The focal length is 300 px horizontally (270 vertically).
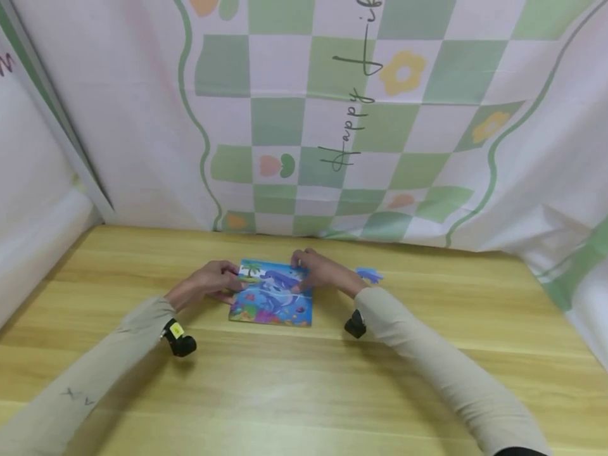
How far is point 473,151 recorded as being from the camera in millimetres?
544

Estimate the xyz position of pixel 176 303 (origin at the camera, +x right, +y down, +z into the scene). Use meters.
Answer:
(-0.192, 0.126, 0.439)

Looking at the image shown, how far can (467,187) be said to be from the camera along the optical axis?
0.585m

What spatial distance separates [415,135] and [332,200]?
0.191m

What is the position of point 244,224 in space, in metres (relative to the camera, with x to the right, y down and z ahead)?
(-0.137, -0.009, 0.683)

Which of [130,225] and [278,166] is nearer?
[278,166]

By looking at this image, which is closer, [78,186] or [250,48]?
[250,48]

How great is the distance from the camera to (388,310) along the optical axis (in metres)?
0.434

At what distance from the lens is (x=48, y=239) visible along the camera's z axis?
1.688 ft

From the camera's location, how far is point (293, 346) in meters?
0.504

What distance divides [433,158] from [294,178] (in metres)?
0.241

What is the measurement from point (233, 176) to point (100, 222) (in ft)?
1.288

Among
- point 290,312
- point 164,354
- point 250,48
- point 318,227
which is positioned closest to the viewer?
point 250,48

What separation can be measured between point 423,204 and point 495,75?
265mm

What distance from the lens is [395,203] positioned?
62.1 cm

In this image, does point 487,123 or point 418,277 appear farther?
point 418,277

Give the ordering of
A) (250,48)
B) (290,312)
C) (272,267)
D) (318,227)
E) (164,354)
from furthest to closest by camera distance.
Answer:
(318,227) → (272,267) → (290,312) → (164,354) → (250,48)

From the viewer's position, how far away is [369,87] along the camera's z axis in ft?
1.431

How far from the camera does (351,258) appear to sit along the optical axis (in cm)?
68.1

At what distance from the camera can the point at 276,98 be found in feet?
1.498

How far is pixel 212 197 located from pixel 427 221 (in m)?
0.446

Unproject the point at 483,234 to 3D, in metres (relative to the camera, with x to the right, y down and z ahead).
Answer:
(0.370, 0.014, 0.663)

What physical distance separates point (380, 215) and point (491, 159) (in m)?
0.222
